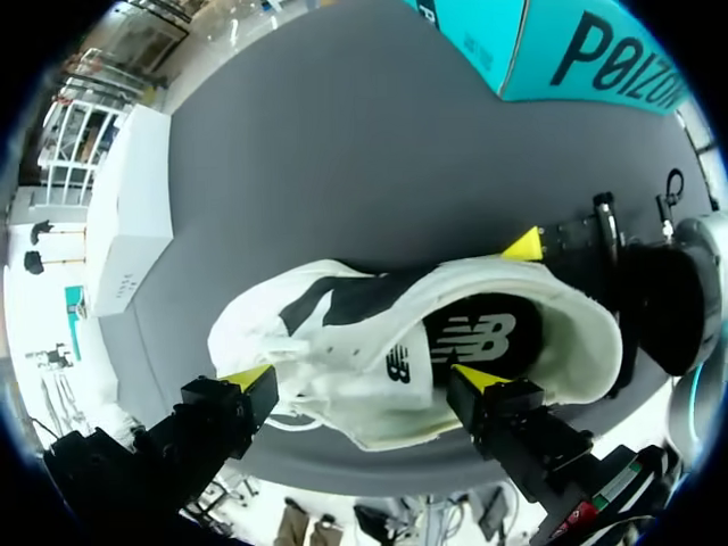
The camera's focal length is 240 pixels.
Query: Is the gap between the camera and the point at (383, 371) smaller than 5 centimetres? Write 1 for yes and 0 for no.
Result: 0
Query: Report the point-to-point distance between the point at (283, 98) and the dark insole seen at (484, 334). In cm, please. Round it. Spell it out.
Result: Thirty centimetres
Query: Relative to the camera, is the dark insole seen at (484, 334) nearer than the point at (176, 395)? Write 1 for yes and 0 for no.
Result: 1
Query: How far is the point at (505, 121) from where the picture was taken, in cm? Round it. Spell it out.
Result: Fifteen centimetres
Query: what depth is the point at (363, 382) at
In cm, please. Round it. Spell it out.
Result: Eleven centimetres
Query: Find the distance between the point at (340, 458) and the camera. In cm, please. Round it. Spell it out.
Result: Twenty-two centimetres
